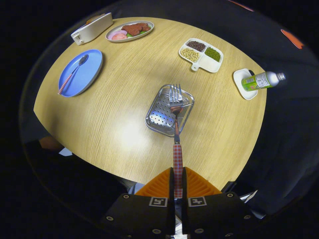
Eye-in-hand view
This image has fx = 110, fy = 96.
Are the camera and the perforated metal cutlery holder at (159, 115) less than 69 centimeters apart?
Yes

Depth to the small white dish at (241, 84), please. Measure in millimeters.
292 millimeters

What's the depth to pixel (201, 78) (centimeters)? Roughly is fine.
29 centimeters

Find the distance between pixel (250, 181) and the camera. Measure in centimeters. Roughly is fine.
28 centimeters

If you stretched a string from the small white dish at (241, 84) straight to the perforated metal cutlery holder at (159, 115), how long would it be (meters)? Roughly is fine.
0.32 meters

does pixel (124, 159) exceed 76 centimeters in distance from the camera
No

